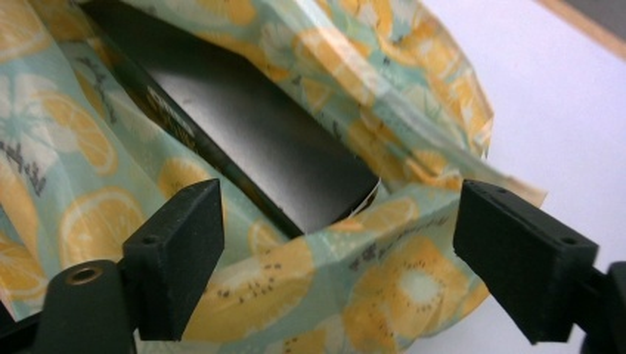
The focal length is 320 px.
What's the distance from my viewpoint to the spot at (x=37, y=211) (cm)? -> 9.9 centimetres
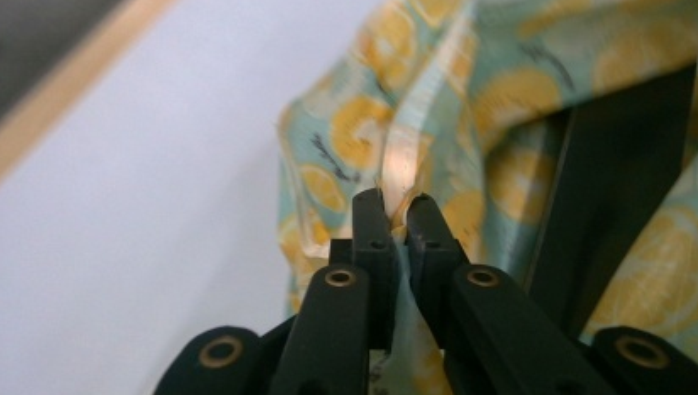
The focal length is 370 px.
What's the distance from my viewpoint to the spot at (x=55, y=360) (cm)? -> 22.9 centimetres
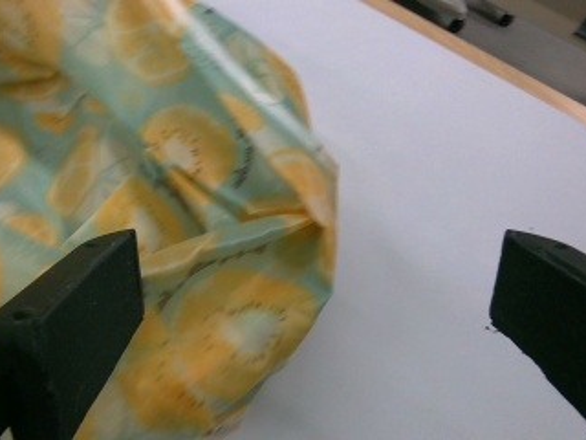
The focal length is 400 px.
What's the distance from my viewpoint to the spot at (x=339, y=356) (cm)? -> 19.7 centimetres
